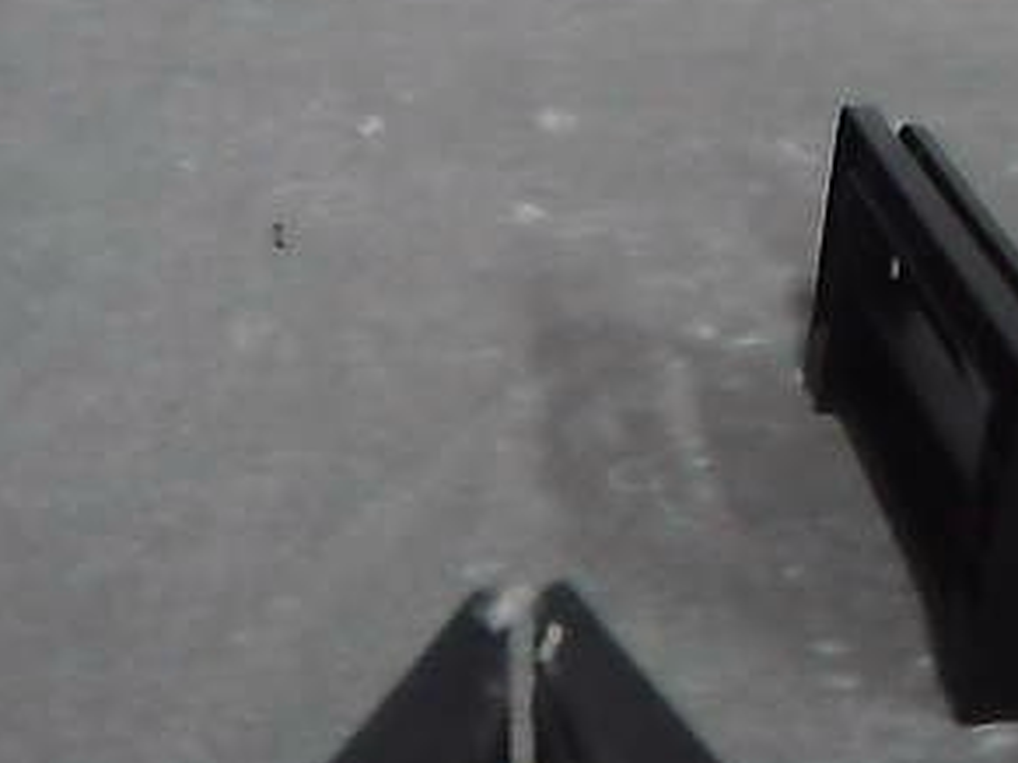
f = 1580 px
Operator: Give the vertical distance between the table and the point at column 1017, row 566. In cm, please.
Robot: 3.4
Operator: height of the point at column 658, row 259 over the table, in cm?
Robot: 0.0
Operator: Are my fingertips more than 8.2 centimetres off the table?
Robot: yes
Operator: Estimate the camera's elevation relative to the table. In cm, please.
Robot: 22.2
